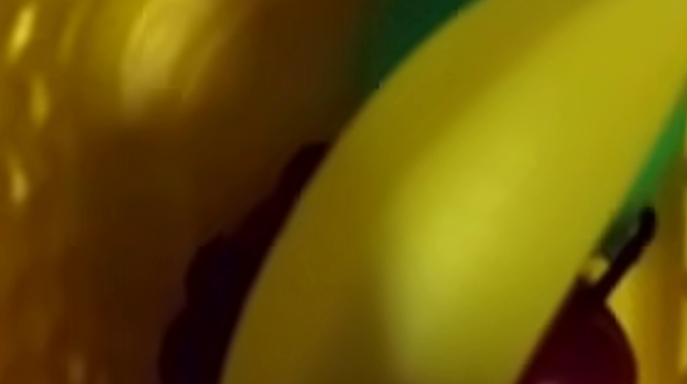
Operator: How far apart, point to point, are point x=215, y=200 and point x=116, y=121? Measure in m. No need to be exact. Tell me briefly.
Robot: Around 0.03 m.
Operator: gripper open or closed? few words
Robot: can't tell, no fingers clearly visible
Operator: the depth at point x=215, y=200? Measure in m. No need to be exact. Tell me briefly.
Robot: 0.21 m or so.
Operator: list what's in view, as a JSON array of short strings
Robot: ["large smooth yellow fruit, likely a banana", "dark red round fruit with a stem", "dark bumpy object", "shiny golden background surface", "green background patch"]
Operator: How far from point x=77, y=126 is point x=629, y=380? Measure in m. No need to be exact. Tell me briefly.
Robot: That's roughly 0.13 m.
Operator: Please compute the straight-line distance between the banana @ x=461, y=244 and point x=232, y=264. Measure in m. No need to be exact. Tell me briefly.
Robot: 0.11 m
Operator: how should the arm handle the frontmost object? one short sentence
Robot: Grip it lightly around the middle so the skin doesn't bruise.
